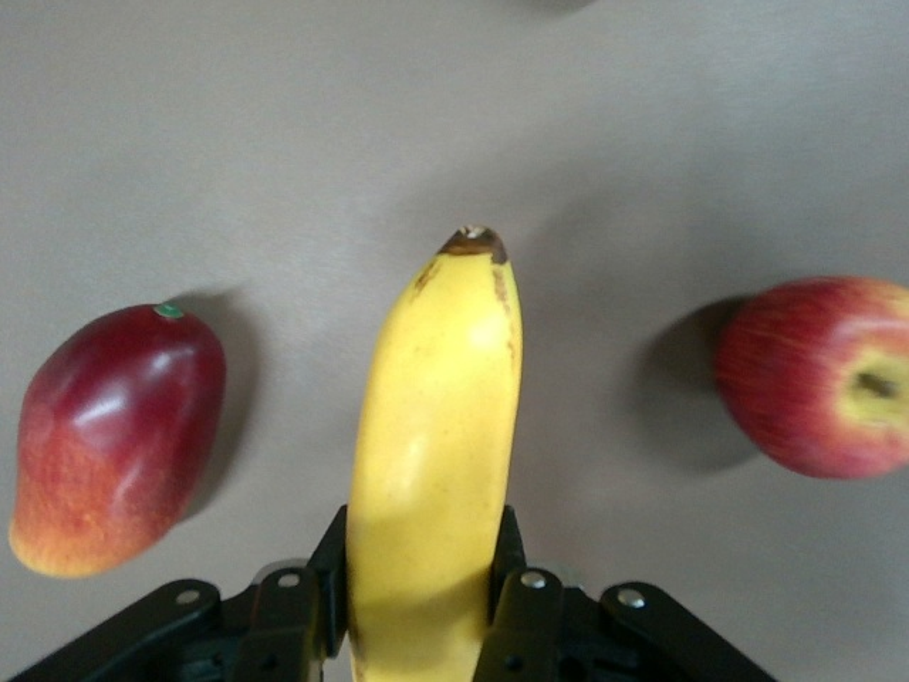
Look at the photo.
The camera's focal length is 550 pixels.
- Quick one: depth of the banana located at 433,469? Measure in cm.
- 12.4 cm
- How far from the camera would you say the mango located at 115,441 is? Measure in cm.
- 19.6 cm
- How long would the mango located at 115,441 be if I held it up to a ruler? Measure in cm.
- 10.9 cm
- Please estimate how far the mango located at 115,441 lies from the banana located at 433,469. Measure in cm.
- 13.8 cm
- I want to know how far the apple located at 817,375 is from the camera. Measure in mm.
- 179 mm
